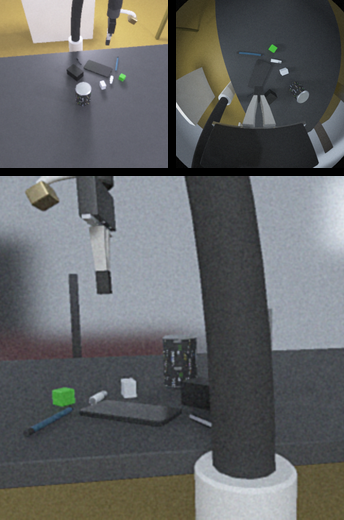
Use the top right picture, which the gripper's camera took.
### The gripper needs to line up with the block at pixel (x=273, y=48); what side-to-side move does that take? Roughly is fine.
Right: 6 cm

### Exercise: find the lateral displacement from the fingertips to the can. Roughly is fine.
Right: 19 cm

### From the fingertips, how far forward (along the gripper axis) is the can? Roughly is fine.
10 cm

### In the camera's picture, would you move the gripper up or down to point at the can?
Down

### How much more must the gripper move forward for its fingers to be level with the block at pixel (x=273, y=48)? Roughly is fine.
16 cm

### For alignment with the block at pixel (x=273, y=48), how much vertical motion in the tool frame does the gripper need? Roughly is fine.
Up: 11 cm

